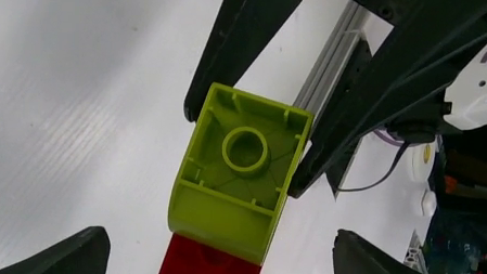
Along the tool axis, the square lime brick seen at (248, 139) sits beyond the tool tip by 10 mm.
For alignment with the square lime brick, the direction of travel is right.
